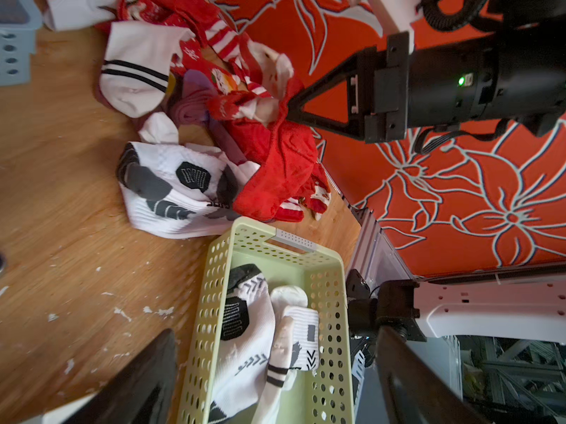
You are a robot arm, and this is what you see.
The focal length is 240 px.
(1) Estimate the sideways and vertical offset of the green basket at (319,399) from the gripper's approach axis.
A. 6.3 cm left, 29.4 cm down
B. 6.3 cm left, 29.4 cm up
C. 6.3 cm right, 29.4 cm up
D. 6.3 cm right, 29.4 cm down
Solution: D.
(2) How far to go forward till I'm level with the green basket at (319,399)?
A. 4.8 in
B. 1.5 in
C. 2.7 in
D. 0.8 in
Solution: A.
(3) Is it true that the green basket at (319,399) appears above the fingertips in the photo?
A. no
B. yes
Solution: A.
